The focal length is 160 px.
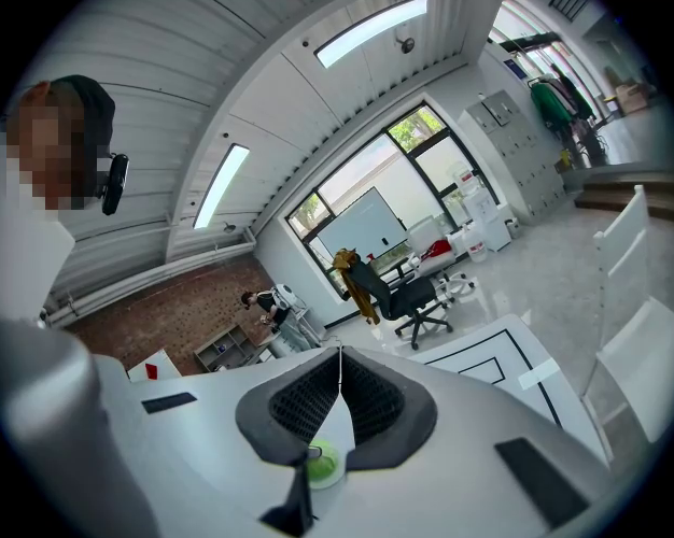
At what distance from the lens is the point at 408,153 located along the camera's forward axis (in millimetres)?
2203

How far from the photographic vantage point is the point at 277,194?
2809 mm

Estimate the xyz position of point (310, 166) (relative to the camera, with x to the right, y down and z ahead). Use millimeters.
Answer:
(-446, -1726, 2455)

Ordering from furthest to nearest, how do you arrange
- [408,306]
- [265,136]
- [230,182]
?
[230,182] → [265,136] → [408,306]

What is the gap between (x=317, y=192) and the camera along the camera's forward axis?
2.928 m

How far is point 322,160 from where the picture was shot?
238.8cm

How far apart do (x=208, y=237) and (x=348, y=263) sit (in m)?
2.636

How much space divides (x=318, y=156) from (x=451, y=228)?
2507mm

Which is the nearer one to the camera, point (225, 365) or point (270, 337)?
point (225, 365)

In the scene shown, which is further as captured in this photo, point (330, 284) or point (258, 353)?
point (330, 284)

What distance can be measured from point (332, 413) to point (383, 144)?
331.1 centimetres

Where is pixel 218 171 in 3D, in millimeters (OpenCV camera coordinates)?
(-1115, -910, 1195)

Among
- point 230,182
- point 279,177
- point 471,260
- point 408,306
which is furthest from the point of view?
point 279,177

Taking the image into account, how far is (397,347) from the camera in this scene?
160.3 cm

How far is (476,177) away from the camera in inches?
76.72

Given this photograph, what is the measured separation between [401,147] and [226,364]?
436.7cm

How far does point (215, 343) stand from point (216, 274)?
1264mm

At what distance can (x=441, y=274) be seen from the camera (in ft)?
7.091

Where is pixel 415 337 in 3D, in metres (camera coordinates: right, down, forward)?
(0.766, 0.675, 1.444)

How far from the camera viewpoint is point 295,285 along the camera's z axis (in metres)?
3.452

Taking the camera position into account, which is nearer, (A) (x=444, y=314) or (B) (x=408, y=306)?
(B) (x=408, y=306)

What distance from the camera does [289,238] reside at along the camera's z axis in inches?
125.71

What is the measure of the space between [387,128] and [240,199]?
268.5cm
